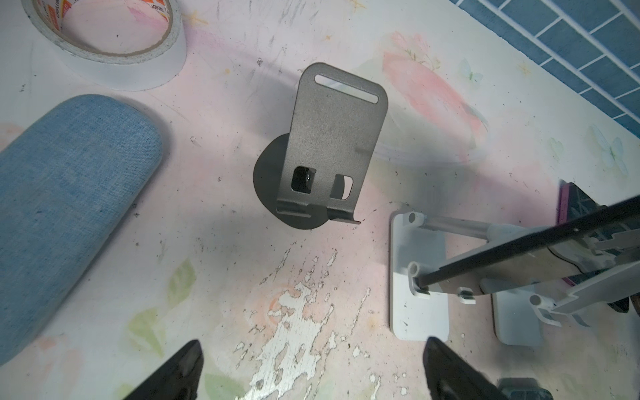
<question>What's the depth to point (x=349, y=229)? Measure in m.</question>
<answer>0.21 meters</answer>
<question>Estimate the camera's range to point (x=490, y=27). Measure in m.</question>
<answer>0.40 meters</answer>
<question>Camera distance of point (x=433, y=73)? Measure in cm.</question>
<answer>30 centimeters</answer>
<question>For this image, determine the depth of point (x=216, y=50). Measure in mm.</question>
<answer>207 millimeters</answer>
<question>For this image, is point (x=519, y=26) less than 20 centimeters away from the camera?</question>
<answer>nope</answer>
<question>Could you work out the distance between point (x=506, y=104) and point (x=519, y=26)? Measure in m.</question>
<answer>0.17 meters</answer>
